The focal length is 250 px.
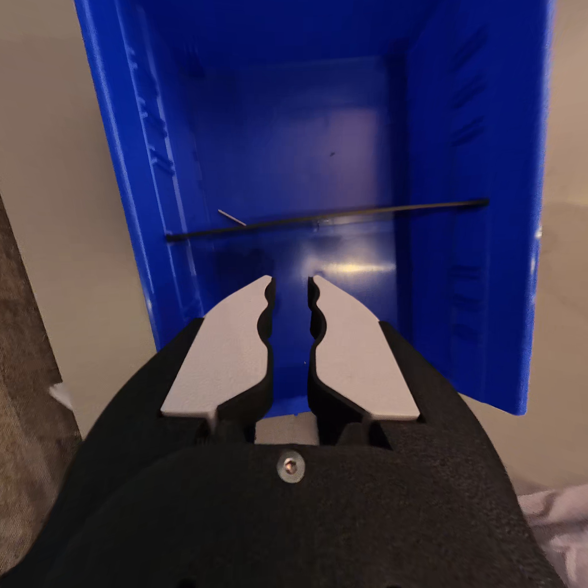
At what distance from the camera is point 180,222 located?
0.541ft

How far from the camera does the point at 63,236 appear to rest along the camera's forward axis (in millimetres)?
211

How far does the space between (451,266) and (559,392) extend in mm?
237

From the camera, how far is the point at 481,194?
0.523 ft

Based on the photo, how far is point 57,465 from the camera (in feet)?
3.41

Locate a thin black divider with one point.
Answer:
[327, 218]

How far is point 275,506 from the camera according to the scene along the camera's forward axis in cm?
4.4

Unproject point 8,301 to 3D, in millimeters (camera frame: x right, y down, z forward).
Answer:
(-1046, 28, 904)

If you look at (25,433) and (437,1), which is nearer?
(437,1)

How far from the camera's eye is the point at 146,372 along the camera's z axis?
73mm

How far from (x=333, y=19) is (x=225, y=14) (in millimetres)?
72

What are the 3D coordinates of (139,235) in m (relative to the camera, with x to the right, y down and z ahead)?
(-0.076, -0.029, 0.122)

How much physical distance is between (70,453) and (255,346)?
147.6 cm

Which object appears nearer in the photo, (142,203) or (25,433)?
(142,203)

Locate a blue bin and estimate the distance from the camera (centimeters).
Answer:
(471,222), 17.0 centimeters

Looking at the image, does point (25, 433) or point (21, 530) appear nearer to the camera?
point (25, 433)

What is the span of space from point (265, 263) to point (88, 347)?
183mm

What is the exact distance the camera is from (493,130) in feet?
0.48

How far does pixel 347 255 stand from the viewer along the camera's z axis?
0.760ft
